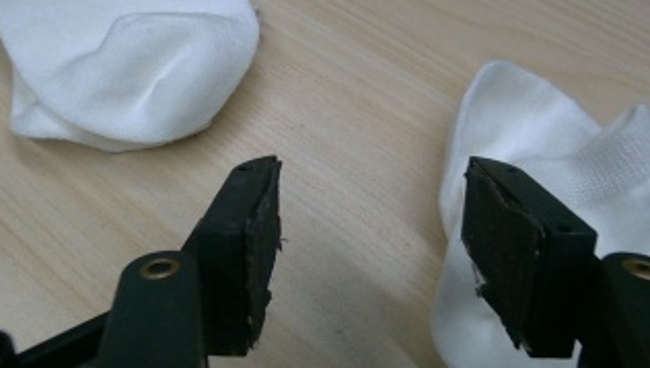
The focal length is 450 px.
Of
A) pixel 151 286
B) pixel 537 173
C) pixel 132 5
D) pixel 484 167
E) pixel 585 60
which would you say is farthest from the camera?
pixel 585 60

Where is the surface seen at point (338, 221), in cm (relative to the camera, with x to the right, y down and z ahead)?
(0.4, 1.2, 14.3)

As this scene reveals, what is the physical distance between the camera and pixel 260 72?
0.170 meters

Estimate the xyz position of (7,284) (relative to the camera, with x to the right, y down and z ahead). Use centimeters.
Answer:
(-8.7, 2.8, 12.5)

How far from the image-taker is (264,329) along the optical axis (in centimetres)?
12.5

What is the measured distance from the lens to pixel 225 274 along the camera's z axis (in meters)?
0.069

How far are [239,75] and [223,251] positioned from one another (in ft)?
0.322

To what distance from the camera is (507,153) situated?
139 mm

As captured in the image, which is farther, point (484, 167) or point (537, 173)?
point (537, 173)

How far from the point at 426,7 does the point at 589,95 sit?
0.079m

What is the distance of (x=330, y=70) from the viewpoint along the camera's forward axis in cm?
17.4

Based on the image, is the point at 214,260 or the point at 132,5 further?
the point at 132,5

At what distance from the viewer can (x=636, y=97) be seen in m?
0.182

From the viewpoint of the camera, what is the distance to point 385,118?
165 mm

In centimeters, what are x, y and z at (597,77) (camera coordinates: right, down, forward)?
(11.6, -4.6, 18.5)

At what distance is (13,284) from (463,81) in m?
0.166

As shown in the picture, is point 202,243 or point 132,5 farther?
point 132,5

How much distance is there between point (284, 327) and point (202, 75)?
81mm

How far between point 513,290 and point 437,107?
10.4 cm

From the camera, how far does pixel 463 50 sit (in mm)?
186

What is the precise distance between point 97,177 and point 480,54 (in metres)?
0.154

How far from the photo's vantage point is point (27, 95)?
15.1 centimetres

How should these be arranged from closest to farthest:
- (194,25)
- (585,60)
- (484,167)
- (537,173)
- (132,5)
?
(484,167) → (537,173) → (194,25) → (132,5) → (585,60)
